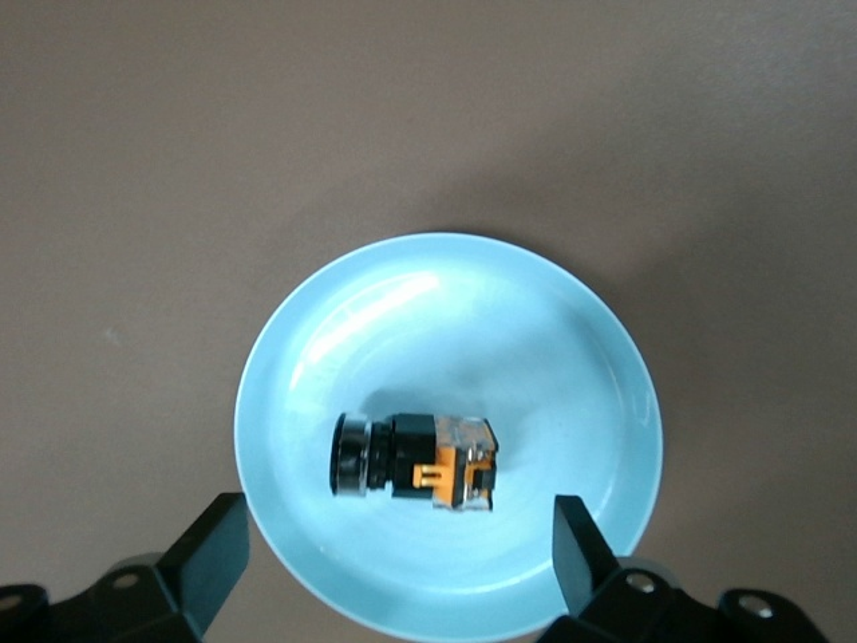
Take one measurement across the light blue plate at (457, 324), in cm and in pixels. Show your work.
Physical size: about 18.4 cm
Opposite edges: (293, 574), (598, 299)
Apparent size = sqrt((598 - 293)^2 + (574 - 299)^2) = 411 px
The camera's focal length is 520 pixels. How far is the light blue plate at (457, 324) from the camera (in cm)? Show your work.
Depth = focal length * physical size / apparent size = 520 * 18.4 / 411 = 23.3 cm
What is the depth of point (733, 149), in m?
0.213
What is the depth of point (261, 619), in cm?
26.7
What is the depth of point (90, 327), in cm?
25.4
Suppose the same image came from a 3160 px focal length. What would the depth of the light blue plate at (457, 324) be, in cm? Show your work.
Depth = focal length * physical size / apparent size = 3160 * 18.4 / 411 = 141.5 cm
